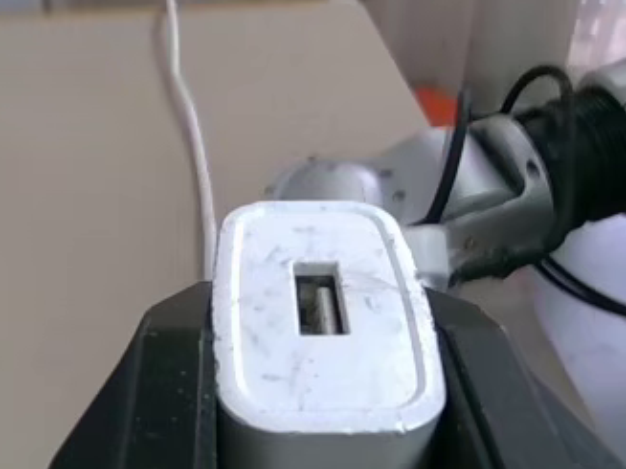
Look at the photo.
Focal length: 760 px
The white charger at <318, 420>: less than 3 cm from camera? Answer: nope
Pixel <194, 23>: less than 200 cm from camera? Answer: yep
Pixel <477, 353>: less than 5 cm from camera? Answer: nope
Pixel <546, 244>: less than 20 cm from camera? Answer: nope
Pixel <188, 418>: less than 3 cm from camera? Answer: nope
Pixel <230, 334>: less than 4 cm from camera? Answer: nope
